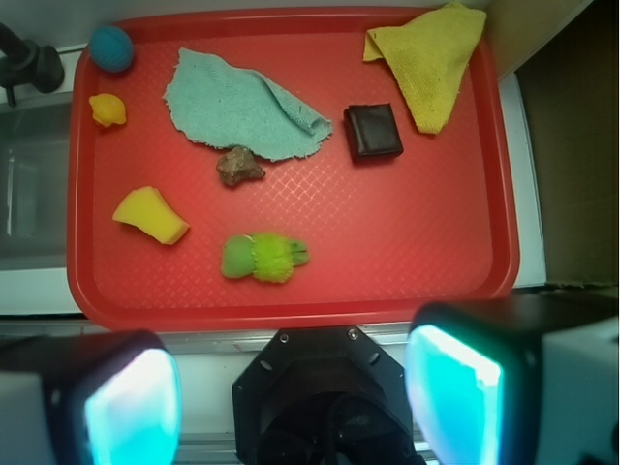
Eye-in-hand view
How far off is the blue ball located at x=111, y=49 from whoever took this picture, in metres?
Its depth is about 0.275m.

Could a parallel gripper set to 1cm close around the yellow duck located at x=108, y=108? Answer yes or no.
no

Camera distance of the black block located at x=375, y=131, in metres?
0.284m.

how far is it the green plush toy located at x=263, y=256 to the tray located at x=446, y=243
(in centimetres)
approx 17.1cm

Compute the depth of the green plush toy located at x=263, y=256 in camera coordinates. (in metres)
Its depth is about 0.261m.

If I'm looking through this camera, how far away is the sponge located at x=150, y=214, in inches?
The camera is 10.7in from the sponge located at x=150, y=214.

